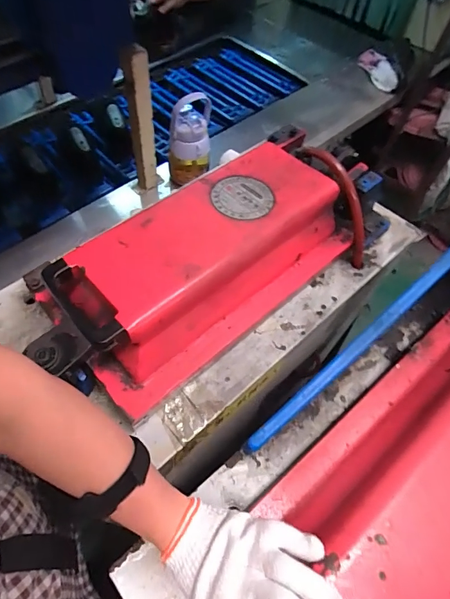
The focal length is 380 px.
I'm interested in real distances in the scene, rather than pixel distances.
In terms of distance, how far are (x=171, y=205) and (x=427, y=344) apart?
428mm

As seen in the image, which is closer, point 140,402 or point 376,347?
point 140,402

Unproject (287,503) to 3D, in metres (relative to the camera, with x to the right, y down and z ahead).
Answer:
(0.070, 0.235, 0.458)

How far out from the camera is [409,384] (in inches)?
21.82

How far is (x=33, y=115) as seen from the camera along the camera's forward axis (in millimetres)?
1093

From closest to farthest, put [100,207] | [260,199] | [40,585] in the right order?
[40,585] → [260,199] → [100,207]

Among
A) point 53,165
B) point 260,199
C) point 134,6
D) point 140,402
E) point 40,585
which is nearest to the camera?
point 40,585

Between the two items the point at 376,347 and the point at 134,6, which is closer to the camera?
the point at 376,347

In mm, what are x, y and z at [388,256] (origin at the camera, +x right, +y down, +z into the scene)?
(299, -81, 739)

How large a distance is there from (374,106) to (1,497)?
54.29 inches

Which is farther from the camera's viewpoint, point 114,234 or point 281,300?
point 281,300

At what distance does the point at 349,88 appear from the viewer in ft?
4.190

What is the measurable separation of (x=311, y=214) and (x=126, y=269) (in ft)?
1.020

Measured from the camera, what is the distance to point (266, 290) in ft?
2.014

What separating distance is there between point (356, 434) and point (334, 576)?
191 mm

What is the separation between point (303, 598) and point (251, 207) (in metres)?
0.466

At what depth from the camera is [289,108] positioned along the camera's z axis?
1250 millimetres

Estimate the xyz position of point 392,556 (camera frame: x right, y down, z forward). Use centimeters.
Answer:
(14.8, 22.9, 36.4)

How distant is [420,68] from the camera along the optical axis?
136.7 centimetres

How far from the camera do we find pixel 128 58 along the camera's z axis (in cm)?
71.7

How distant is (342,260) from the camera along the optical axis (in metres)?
0.727

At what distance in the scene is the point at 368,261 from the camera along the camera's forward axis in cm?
72.5
